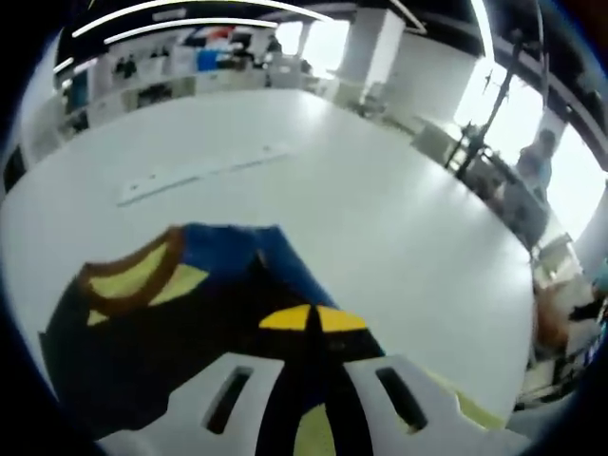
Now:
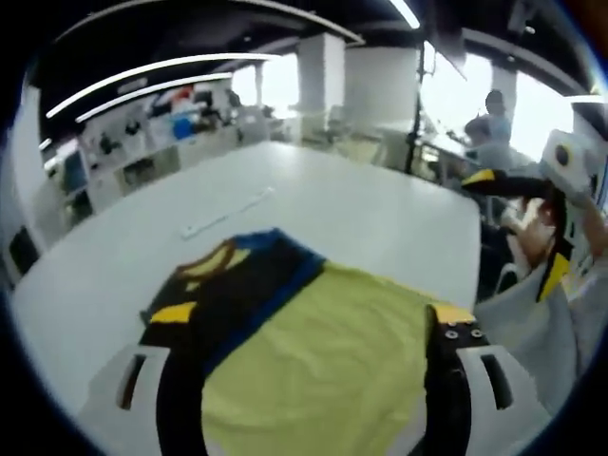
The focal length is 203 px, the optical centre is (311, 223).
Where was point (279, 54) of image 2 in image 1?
[332, 17]
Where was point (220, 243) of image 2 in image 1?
[161, 235]
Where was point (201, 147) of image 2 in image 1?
[222, 83]
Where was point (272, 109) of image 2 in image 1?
[310, 67]
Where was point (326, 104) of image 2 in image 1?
[368, 77]
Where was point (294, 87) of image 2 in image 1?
[338, 53]
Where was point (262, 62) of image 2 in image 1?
[312, 20]
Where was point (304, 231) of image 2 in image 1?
[330, 250]
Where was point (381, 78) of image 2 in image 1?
[432, 72]
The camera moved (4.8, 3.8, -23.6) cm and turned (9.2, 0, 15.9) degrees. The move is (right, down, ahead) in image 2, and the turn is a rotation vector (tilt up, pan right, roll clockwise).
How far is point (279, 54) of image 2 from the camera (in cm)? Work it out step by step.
Match in image 1: (332, 17)
Lens distortion: too large to triangulate
Depth ≈ 363.2 cm
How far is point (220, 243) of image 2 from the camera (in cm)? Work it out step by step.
Match in image 1: (161, 235)
Lens distortion: too large to triangulate
Depth ≈ 40.0 cm
